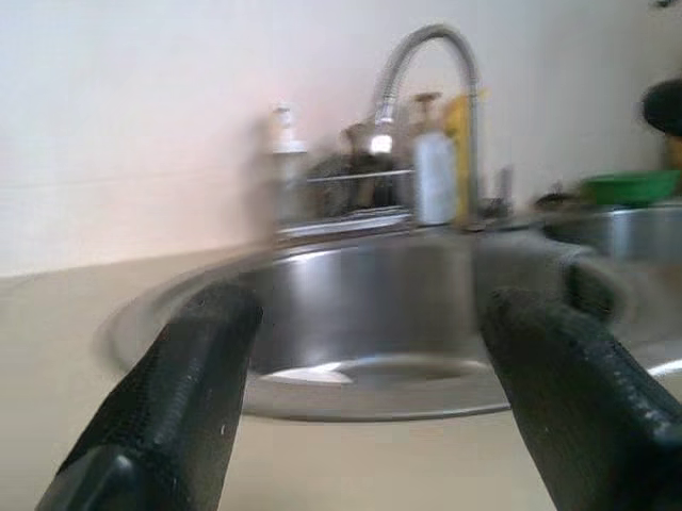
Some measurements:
Query: Find the depth of pixel (654, 290).
Result: Pixel (654, 290) sits about 0.319 metres away.
Query: Camera distance of pixel (505, 211)?
Result: Around 0.579 metres.
Query: Which object, pixel (557, 479) or pixel (443, 407), has more distance to the camera?
Result: I'd go with pixel (443, 407).
